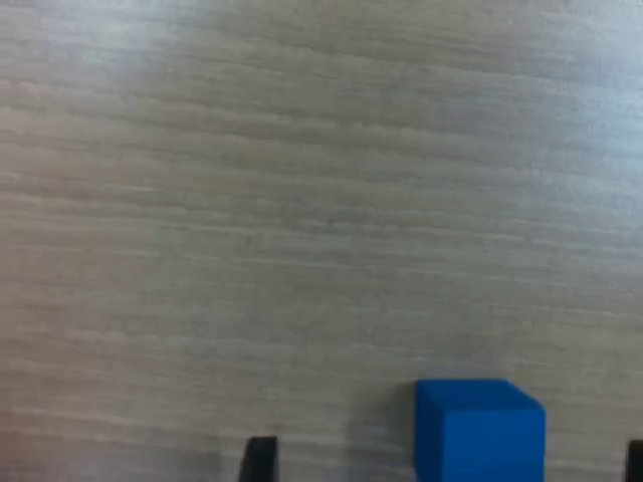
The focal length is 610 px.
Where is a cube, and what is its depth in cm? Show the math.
Location: (480, 429)
Endpoints: (416, 430), (546, 430)
Apparent size = 546 - 416 = 130 px
True size ≈ 3.4 cm
Depth = focal length · true size / apparent size = 610 · 3.4 / 130 = 16.0 cm
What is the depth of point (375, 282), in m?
0.166
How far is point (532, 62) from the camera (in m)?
0.164
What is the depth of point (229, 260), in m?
0.162
